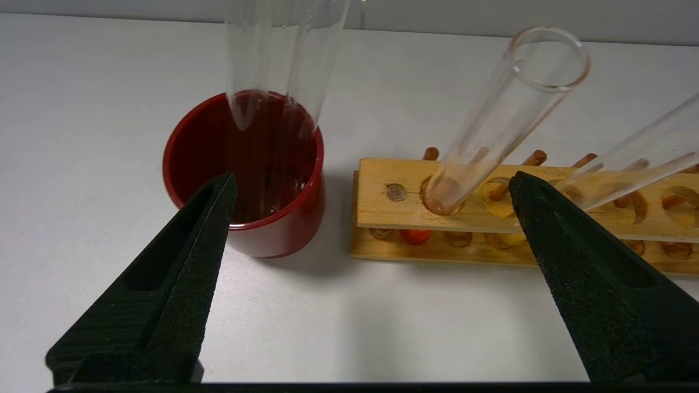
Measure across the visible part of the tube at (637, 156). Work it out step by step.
Physical size ≈ 1.8 cm
Edges: (626, 138), (653, 181)
Apparent size = √((653 - 626)² + (181 - 138)²) = 51 px
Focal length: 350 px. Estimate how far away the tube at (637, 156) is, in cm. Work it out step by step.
Depth = focal length · physical size / apparent size = 350 · 1.8 / 51 = 12.4 cm
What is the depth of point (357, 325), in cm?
23.0
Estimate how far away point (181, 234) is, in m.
0.090
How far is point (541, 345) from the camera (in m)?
0.225
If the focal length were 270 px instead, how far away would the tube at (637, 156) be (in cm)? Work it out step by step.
Depth = focal length · physical size / apparent size = 270 · 1.8 / 51 = 9.5 cm
